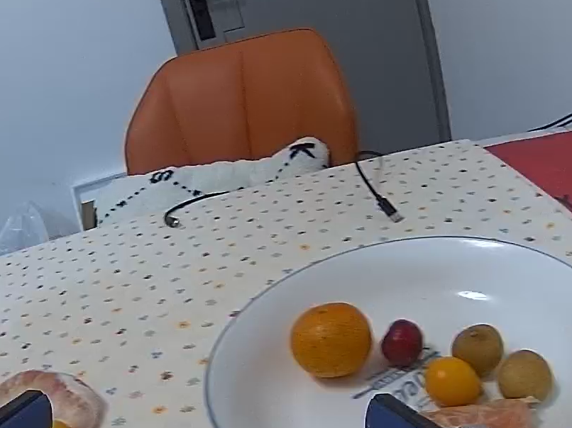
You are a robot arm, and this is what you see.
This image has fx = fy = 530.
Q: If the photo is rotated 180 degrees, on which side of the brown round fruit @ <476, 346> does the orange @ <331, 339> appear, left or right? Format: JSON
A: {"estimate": "right"}
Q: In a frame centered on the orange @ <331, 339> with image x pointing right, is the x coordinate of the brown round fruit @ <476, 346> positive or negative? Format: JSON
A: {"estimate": "positive"}
